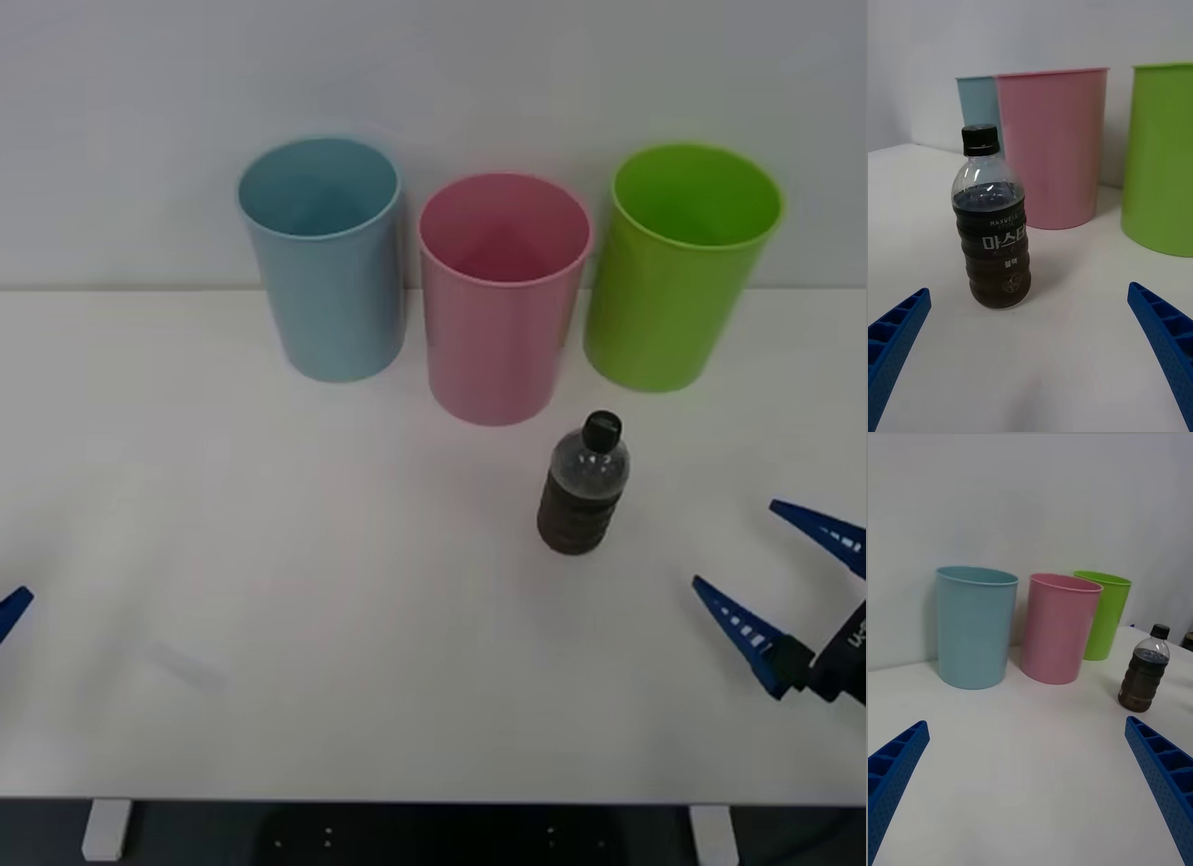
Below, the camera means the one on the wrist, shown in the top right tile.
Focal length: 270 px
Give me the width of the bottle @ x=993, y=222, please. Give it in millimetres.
My estimate is 64 millimetres.
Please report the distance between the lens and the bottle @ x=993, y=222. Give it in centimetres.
It's roughly 23.0 centimetres from the lens.
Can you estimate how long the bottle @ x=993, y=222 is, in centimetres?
Somewhere around 18.3 centimetres.
